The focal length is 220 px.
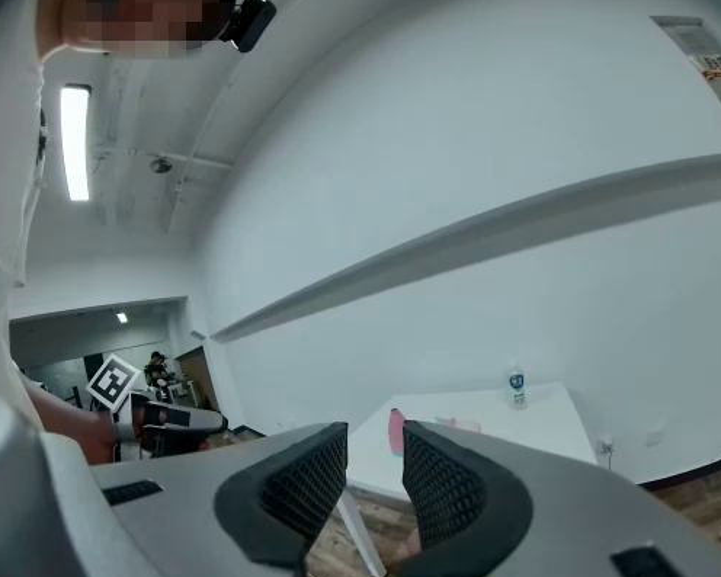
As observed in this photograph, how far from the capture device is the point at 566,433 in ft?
1.244

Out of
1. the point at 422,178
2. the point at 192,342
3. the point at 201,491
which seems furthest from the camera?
the point at 192,342

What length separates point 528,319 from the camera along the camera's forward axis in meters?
0.752

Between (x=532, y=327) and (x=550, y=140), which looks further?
(x=532, y=327)

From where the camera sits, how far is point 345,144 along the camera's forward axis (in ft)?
3.784

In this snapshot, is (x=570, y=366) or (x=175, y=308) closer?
(x=570, y=366)

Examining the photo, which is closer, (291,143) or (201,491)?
(201,491)

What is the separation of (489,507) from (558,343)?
100.1 centimetres

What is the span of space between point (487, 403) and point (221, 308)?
9.161 ft

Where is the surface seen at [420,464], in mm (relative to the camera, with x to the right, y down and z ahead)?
(26, 78, 78)

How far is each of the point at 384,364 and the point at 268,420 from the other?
1.969 meters

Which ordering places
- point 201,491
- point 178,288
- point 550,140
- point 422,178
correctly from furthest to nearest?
point 178,288
point 422,178
point 550,140
point 201,491

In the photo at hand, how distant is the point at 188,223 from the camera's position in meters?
2.947

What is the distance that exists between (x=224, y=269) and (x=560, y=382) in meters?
2.929

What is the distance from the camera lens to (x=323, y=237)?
4.146ft

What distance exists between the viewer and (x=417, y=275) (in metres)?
1.068

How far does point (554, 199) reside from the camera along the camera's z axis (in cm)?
67.3

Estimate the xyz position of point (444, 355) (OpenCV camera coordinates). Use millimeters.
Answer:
(401, 317, 981)

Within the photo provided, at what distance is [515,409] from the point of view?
59.4 centimetres

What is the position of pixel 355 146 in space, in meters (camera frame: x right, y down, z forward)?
(-0.035, -0.771, 1.108)

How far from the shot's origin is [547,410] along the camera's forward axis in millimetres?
514

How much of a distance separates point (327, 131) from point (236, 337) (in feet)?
8.217

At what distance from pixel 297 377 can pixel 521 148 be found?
6.700 ft
